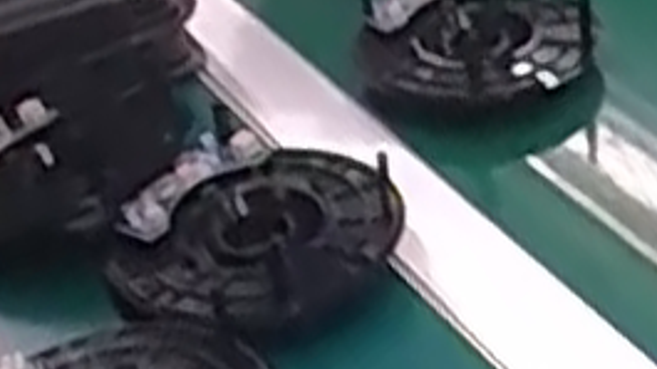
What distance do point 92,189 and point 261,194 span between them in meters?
0.061

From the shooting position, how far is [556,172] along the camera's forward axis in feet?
2.092

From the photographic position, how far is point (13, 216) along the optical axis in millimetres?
591

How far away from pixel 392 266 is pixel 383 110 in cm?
15.6

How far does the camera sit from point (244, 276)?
540 millimetres

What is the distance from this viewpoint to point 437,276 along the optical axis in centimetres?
60.8

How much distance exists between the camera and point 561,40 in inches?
26.30

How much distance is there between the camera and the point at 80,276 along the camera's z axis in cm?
57.6

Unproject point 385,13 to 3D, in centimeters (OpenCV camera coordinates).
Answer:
(2.4, -7.2, 67.9)

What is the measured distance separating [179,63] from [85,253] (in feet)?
0.476

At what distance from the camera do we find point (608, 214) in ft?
1.991

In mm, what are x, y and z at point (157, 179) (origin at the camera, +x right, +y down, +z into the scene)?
(-61, -2, 580)

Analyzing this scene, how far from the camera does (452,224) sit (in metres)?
0.648

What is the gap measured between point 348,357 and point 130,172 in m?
0.110

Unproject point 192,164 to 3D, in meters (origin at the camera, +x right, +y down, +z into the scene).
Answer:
(-0.049, -0.007, 0.590)

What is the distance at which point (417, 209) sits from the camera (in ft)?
2.086
